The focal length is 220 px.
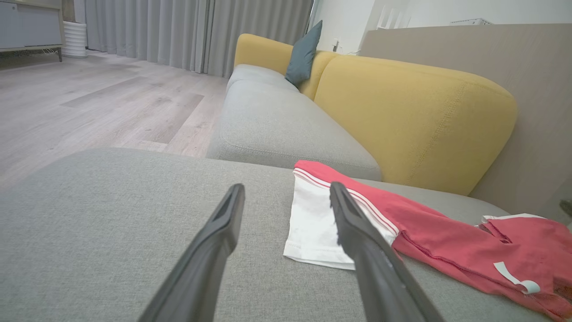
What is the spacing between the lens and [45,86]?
1459 millimetres

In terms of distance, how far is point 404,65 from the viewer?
84.4 centimetres

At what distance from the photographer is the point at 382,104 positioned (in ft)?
2.78

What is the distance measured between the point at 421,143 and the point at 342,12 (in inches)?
81.78

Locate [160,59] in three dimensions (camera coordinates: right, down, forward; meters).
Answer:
(-1.845, -1.634, 3.136)

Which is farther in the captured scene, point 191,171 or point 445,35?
point 445,35

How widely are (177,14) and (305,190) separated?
371.3 cm

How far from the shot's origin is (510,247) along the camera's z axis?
1.072ft

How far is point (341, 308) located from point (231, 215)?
196 millimetres

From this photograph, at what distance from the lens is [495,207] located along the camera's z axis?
0.61 meters

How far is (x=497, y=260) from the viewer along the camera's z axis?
0.30 meters

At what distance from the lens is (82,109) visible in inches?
50.19

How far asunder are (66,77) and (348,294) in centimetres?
254.8

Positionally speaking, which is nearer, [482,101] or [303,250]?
[303,250]

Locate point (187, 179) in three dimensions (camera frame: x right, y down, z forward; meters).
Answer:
(-0.157, 0.013, 0.348)

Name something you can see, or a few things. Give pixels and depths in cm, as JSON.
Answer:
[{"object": "sleeve", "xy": [312, 223], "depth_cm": 28.2}, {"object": "teal pillow", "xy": [304, 53], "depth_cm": 173.8}, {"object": "garment", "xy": [447, 237], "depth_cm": 30.6}]

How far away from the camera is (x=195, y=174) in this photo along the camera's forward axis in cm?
36.6

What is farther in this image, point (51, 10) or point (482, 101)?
point (51, 10)
